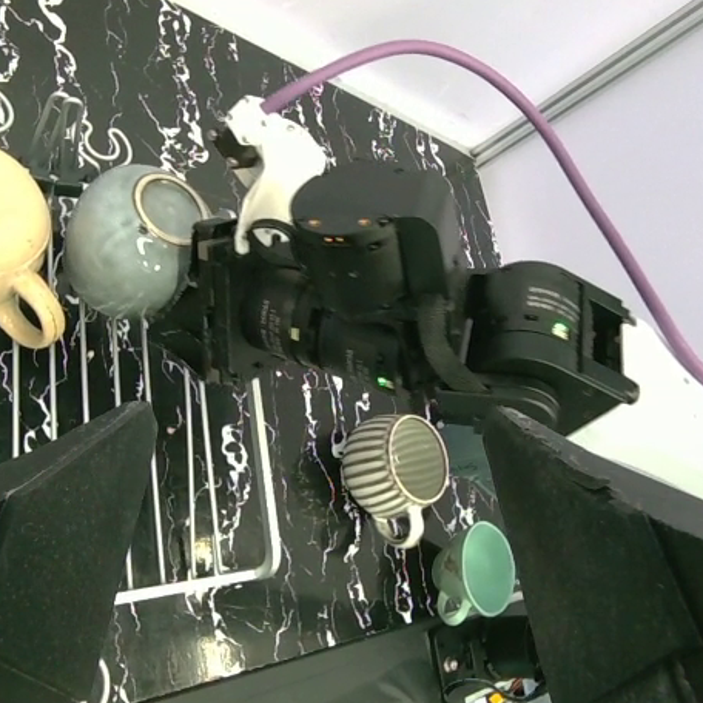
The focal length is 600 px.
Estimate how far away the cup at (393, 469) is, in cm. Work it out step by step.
Physical size ~ 10.9 cm
Edges: (371, 515), (420, 417)
Apparent size = sqrt((420 - 371)**2 + (515 - 417)**2) = 110 px
Distance = focal length * physical size / apparent size = 600 * 10.9 / 110 = 59.5 cm
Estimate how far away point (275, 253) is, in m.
0.335
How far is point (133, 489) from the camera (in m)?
0.133
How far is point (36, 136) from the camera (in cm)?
44.2
